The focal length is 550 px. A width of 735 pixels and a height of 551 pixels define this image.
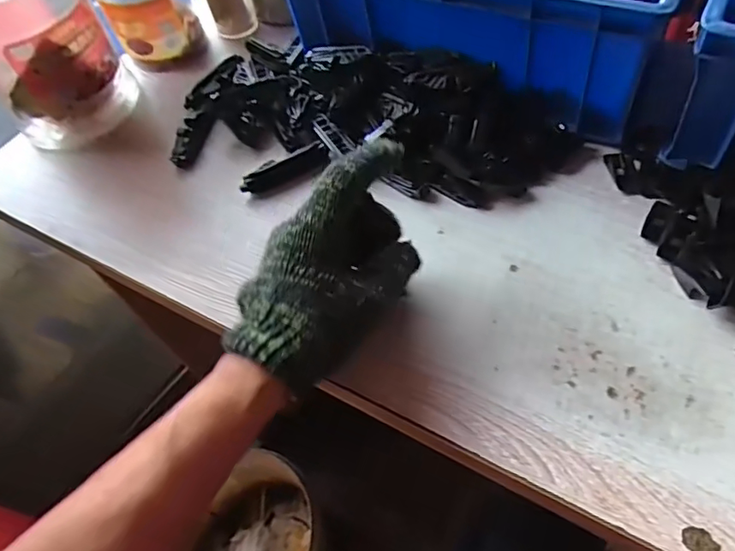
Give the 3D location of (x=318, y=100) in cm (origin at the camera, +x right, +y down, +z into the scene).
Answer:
(-4.4, -16.2, 51.9)

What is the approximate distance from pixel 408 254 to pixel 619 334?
15.5cm

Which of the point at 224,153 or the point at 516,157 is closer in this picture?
the point at 516,157

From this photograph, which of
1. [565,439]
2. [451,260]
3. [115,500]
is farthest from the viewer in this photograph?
[451,260]

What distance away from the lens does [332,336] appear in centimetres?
32.0

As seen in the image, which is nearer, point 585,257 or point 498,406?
point 498,406

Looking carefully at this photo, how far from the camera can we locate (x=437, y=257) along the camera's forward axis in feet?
1.36

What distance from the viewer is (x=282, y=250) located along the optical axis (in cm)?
32.8

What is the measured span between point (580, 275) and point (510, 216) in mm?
74

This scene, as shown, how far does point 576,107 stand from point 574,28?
0.07 metres

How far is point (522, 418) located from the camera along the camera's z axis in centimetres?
34.5

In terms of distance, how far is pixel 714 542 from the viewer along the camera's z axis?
287mm

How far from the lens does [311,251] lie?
1.051 ft

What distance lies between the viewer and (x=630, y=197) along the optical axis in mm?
425

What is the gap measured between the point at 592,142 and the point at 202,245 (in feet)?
1.14

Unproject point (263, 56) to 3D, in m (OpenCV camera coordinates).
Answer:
(-0.099, -0.213, 0.548)

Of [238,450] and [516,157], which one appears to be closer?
[238,450]

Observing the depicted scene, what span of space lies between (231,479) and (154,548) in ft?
2.14

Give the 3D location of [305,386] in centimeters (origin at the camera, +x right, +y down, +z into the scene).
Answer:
(-3.5, 6.5, 33.0)

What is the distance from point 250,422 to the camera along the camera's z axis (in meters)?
0.31

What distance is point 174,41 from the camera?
0.60 metres

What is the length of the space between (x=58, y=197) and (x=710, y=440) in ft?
1.94

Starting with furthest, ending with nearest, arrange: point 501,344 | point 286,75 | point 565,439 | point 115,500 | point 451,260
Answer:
1. point 286,75
2. point 451,260
3. point 501,344
4. point 565,439
5. point 115,500
